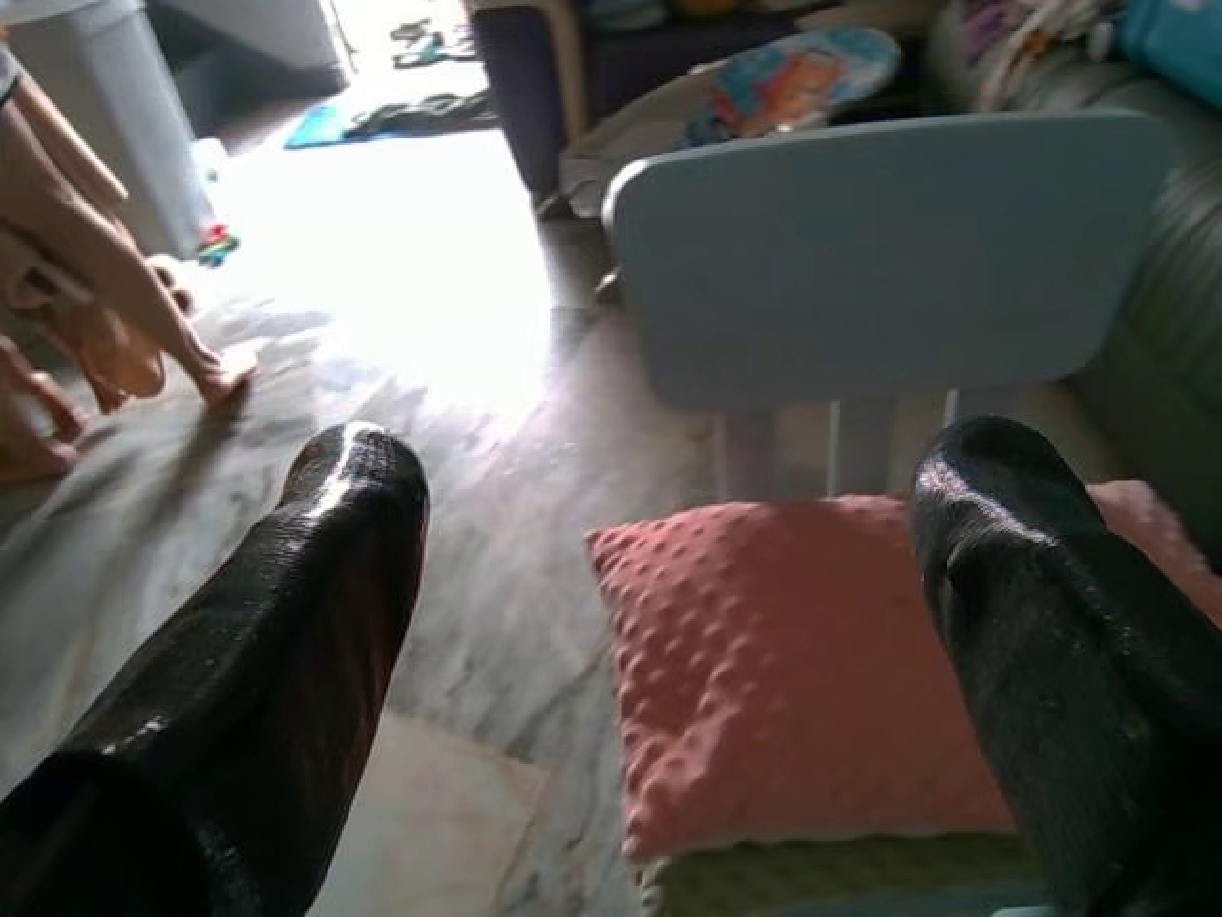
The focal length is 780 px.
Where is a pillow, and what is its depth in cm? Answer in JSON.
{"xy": [791, 705], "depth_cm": 46.3}
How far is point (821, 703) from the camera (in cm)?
46.3
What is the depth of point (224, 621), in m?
0.064
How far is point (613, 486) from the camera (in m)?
1.206
